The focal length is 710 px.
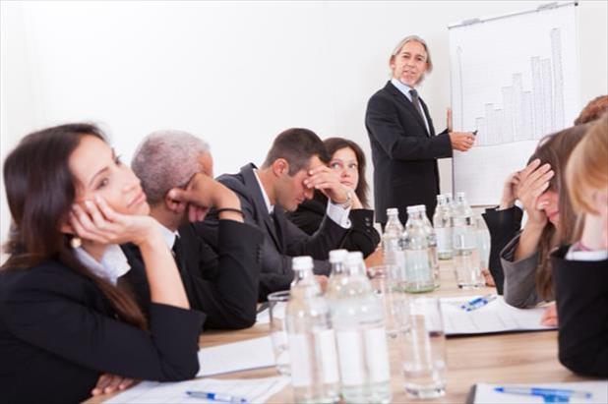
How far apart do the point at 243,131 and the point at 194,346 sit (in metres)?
3.70

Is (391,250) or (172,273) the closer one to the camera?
(172,273)

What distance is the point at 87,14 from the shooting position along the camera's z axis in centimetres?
509

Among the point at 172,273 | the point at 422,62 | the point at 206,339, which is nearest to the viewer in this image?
the point at 172,273

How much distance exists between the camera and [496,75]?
4398 mm

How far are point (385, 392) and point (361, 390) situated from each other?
3 centimetres

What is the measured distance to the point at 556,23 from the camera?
424cm

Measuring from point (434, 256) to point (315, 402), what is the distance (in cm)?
108

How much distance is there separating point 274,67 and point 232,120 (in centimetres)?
47

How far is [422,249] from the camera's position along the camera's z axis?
2.00 m

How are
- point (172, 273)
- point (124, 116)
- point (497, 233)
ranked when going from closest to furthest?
point (172, 273)
point (497, 233)
point (124, 116)

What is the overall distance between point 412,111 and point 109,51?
2302 millimetres

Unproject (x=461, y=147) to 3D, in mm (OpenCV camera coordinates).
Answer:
(936, -321, 4223)

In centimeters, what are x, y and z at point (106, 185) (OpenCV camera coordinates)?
(-40, -3, 146)

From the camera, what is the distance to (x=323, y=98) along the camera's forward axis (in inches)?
191

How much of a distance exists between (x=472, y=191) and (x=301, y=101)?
1.31 meters

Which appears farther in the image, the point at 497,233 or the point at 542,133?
the point at 542,133

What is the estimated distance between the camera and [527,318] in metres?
1.52

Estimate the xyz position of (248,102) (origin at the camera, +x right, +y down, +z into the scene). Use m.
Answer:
(-0.39, -0.69, 4.96)

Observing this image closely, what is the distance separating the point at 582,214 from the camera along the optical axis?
1264mm

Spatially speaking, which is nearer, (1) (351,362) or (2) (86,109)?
(1) (351,362)

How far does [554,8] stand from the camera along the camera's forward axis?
4.24 m

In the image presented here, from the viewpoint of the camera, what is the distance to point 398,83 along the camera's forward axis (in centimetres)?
418
